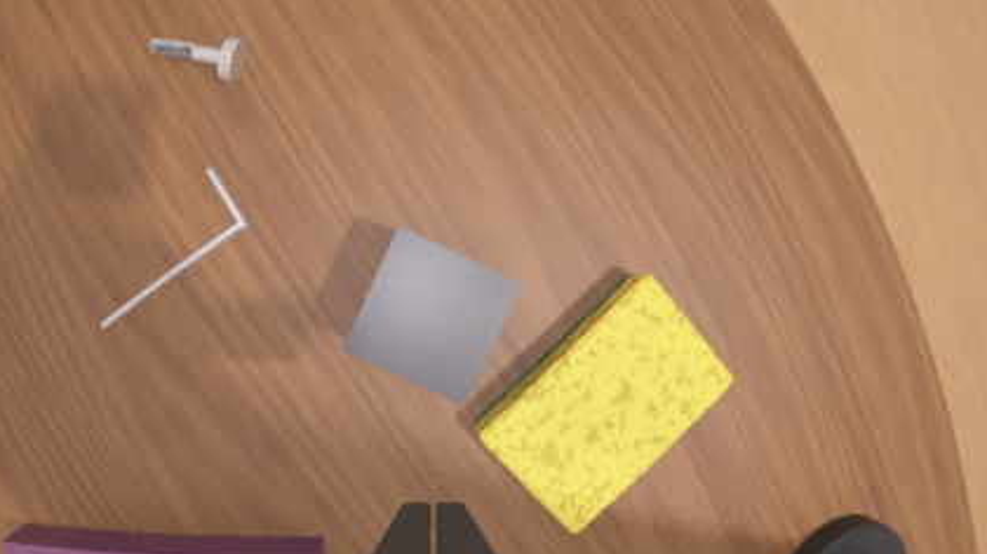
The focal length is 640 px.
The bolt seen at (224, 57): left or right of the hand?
left
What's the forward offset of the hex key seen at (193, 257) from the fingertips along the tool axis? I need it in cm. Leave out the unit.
13.2
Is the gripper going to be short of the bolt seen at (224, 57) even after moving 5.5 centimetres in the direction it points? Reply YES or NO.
YES.
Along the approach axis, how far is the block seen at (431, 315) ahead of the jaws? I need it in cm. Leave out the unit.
9.0
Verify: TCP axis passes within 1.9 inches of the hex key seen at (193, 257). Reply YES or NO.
NO.
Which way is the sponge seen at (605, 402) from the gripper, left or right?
right
